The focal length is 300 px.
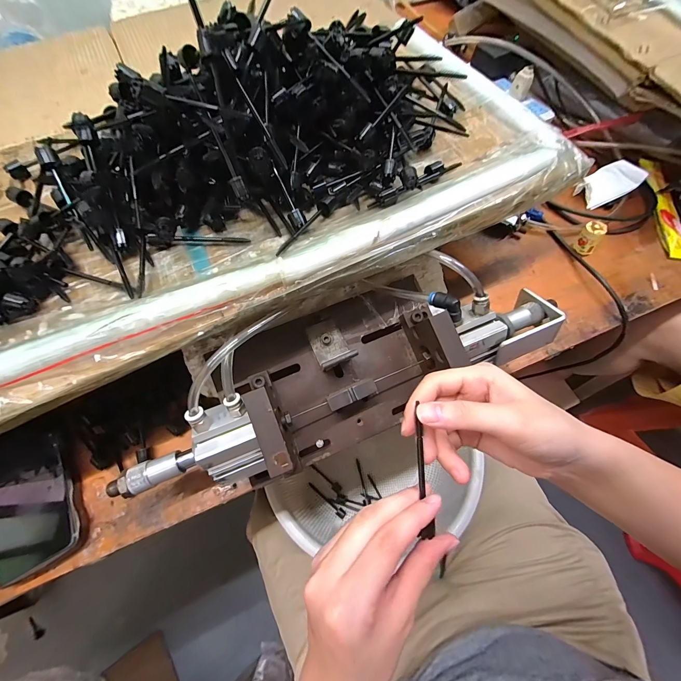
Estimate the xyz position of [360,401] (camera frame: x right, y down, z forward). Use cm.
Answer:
(2.1, 6.6, 32.6)

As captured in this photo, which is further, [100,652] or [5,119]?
[100,652]

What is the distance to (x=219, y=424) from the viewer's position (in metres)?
0.26

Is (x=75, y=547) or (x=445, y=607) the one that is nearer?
(x=75, y=547)

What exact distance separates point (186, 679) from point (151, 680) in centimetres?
8.1

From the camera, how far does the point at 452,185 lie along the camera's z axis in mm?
287

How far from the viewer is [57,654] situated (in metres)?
0.80

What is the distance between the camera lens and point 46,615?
33.27 inches

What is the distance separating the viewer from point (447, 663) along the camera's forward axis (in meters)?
0.31

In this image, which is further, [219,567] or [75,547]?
[219,567]

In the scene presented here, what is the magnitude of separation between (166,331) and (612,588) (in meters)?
0.60

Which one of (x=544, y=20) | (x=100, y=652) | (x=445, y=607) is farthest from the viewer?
(x=100, y=652)

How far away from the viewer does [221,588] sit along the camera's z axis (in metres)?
0.87

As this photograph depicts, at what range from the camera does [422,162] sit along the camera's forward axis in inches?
12.54

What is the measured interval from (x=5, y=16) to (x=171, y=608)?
52.61 inches

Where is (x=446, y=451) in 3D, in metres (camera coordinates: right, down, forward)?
(0.074, 0.078, 0.213)

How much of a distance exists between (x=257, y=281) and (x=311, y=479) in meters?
0.47

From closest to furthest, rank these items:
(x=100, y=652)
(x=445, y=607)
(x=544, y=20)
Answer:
(x=445, y=607), (x=544, y=20), (x=100, y=652)

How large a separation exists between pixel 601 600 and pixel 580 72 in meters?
0.78

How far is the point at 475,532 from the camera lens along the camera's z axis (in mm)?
473

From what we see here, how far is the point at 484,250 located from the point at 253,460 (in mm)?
409

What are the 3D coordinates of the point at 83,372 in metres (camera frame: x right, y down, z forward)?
(-0.196, 0.024, 0.231)

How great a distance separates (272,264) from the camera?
24.6cm
